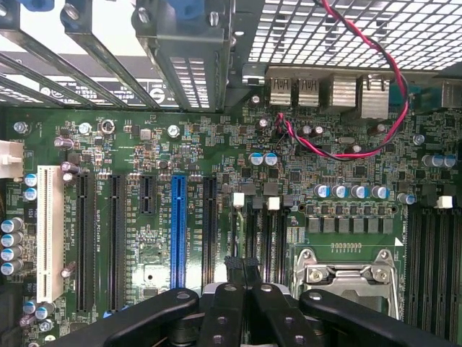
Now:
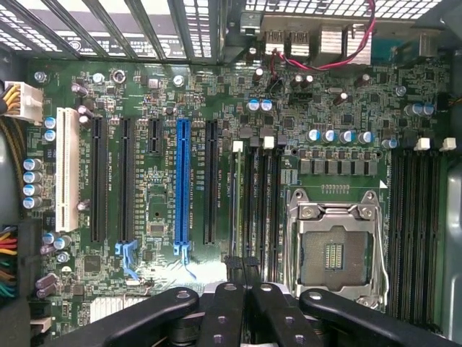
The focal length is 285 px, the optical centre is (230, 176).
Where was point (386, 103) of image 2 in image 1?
[402, 152]
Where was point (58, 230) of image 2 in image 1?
[39, 300]
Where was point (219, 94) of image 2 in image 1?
[218, 145]
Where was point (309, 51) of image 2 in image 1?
[318, 100]
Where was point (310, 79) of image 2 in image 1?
[320, 131]
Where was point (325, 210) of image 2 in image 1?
[335, 273]
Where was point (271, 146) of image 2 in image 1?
[277, 208]
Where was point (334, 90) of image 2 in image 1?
[345, 139]
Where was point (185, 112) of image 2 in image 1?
[180, 165]
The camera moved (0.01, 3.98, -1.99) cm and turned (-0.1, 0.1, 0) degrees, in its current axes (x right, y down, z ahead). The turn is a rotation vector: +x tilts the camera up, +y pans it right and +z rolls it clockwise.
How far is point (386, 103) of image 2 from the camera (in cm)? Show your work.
Match in image 1: (402, 152)
Lens distortion: small
Corrected for the turn = (402, 152) rotated by (0.1, -0.1, 0) degrees = (401, 152)
Parallax in y = 152 − 103 = 49 px
Pixels from centre = 152 − 176 = -24 px
Depth = (focal length × move down − pixels from centre × move ahead) ÷ parallax = (285 × 3.98 − (-24) × (-1.99)) ÷ 49 = (1134.3 − 47.76) ÷ 49 = 1086.54 ÷ 49 = 22.2 cm
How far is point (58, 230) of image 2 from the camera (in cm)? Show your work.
Match in image 1: (39, 300)
Lens distortion: small
Corrected for the turn = (39, 300) rotated by (0.1, -0.1, 0) degrees = (38, 300)
Parallax in y = 300 − 230 = 70 px
Pixels from centre = 300 − 176 = 124 px
Depth = (focal length × move down − pixels from centre × move ahead) ÷ parallax = (285 × 3.98 − 124 × (-1.99)) ÷ 70 = (1134.3 − (-246.76)) ÷ 70 = 1381.06 ÷ 70 = 19.7 cm
